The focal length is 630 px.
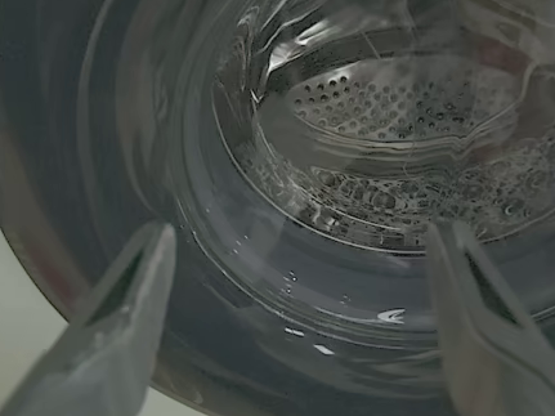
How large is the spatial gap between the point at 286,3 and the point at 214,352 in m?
0.251

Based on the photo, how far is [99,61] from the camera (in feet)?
1.127

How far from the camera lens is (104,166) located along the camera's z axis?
383 mm

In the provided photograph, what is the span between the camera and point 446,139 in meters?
0.417

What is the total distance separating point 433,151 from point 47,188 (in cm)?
25.0

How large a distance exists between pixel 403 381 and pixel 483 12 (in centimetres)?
26.9

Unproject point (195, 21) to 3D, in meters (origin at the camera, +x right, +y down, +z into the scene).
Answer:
(-0.044, -0.100, 0.342)

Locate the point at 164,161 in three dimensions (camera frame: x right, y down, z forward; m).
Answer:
(-0.070, -0.029, 0.395)

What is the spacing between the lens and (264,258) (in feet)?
1.491

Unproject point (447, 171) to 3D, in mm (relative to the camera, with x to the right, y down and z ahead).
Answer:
(118, -25, 431)

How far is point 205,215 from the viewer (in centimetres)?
42.5

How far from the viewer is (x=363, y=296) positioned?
47.5 cm

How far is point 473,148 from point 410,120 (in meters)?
0.047

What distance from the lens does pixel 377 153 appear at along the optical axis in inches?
16.90

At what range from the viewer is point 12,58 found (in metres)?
0.342

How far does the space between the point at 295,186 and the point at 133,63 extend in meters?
0.147

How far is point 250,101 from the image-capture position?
1.310ft
